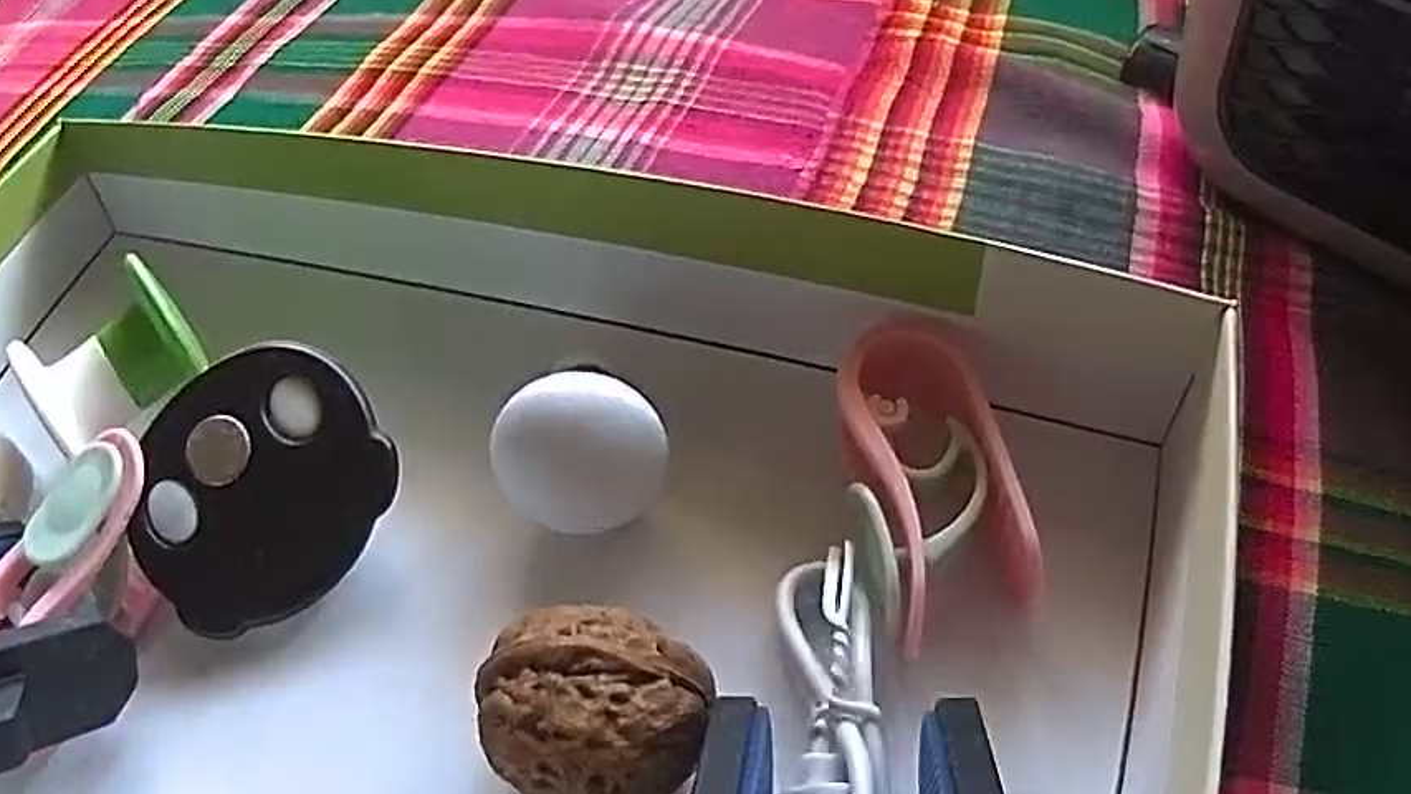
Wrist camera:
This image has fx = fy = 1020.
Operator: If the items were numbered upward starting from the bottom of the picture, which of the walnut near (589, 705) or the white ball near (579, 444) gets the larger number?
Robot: The white ball.
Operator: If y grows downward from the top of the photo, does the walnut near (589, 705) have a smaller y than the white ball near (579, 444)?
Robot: No.
